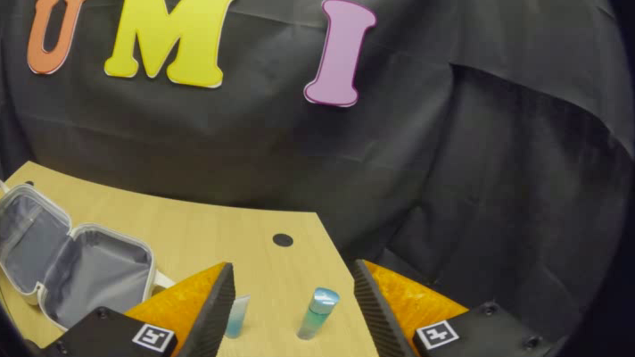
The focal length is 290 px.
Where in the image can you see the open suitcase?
(70, 259)

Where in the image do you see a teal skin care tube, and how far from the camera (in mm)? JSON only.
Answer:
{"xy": [316, 312], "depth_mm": 419}

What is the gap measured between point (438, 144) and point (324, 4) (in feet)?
2.123

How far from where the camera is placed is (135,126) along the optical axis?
0.646 m

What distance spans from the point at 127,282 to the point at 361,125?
74.1 cm

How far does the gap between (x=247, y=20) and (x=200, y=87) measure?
8.80 inches

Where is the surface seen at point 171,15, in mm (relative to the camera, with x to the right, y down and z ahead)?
(-351, -454, 550)

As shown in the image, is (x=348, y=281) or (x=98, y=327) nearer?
(x=98, y=327)

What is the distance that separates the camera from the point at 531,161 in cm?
72.9

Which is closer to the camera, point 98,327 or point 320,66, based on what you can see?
point 98,327

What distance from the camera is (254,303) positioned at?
55.0 cm

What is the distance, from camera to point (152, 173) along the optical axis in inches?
28.51

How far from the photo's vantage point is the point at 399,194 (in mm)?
1011

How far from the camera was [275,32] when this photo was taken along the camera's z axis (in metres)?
0.641

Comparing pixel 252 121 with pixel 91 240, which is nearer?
pixel 91 240

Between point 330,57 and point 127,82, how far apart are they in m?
0.534

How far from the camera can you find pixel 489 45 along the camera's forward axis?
0.742 m

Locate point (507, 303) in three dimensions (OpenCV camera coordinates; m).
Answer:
(0.673, 0.502, 0.767)

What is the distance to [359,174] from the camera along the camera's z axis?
0.905m
